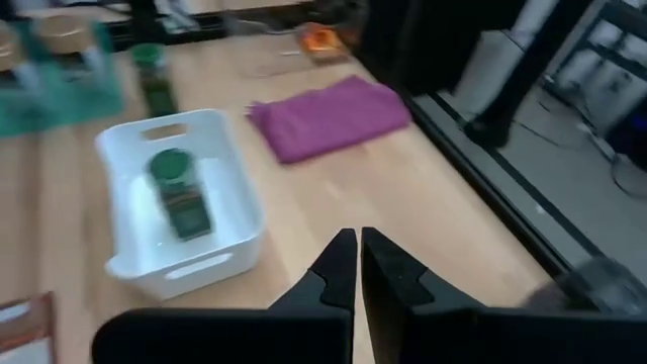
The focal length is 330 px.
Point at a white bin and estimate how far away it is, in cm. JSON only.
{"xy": [169, 266], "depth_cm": 28.2}
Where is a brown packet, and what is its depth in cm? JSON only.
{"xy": [27, 344], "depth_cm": 29.3}
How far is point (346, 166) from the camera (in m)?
0.482
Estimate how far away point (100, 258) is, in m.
0.357
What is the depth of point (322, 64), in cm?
63.9
